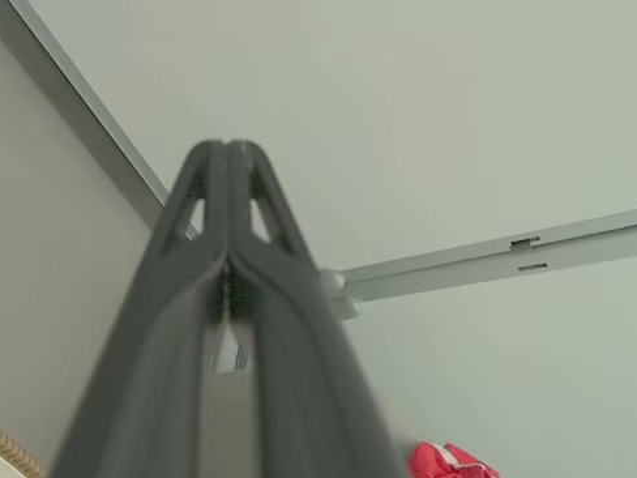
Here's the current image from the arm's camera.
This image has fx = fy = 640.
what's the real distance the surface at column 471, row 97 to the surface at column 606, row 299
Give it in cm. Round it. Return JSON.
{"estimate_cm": 38}
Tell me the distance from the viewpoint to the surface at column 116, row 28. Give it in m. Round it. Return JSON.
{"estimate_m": 0.69}
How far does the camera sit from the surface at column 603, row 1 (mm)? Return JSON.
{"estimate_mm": 656}
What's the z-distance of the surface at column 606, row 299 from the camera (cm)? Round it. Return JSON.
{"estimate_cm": 95}
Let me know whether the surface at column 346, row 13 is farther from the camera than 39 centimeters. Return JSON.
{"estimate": true}
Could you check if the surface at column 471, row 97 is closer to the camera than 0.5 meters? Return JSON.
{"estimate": false}
